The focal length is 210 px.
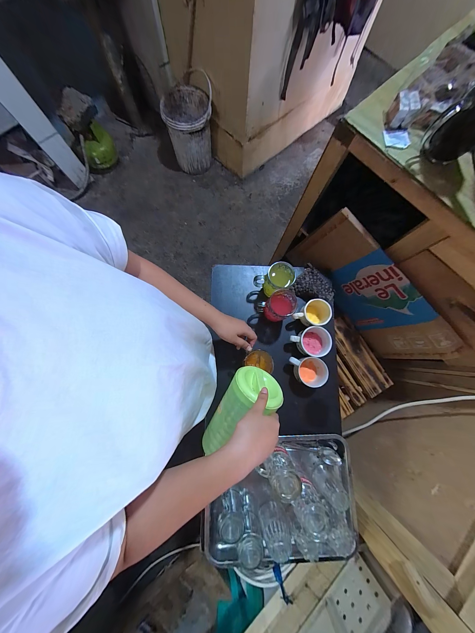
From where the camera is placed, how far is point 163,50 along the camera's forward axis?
3.751ft

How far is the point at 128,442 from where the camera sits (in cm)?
21.2

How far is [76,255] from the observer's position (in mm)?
201

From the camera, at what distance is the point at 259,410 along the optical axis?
1.148 feet

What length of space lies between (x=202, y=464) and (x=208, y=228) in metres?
1.40

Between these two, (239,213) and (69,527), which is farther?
(239,213)

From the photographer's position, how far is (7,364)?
15.0 cm

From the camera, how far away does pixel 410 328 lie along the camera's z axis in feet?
2.03

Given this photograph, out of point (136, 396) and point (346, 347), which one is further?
point (346, 347)

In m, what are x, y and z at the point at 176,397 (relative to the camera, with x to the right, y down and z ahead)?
(-0.085, 0.113, 0.288)

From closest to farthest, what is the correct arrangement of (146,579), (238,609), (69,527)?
(69,527) → (238,609) → (146,579)

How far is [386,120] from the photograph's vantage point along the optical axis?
43.0 cm

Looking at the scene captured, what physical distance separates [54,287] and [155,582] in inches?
57.58

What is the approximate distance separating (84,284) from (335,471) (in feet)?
2.38

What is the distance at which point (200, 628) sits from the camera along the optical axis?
33.86 inches

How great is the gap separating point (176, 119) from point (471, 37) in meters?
1.23

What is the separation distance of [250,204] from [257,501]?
1.58 meters

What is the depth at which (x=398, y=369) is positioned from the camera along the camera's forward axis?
852 millimetres

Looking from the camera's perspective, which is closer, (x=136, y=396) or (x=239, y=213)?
(x=136, y=396)

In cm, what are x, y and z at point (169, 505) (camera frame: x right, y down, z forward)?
(-9.4, 26.1, 28.4)

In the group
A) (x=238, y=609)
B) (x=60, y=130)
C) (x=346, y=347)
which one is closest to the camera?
(x=346, y=347)

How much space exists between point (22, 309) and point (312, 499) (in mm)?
628

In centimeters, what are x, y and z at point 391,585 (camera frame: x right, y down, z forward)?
(34.5, 60.4, 46.2)
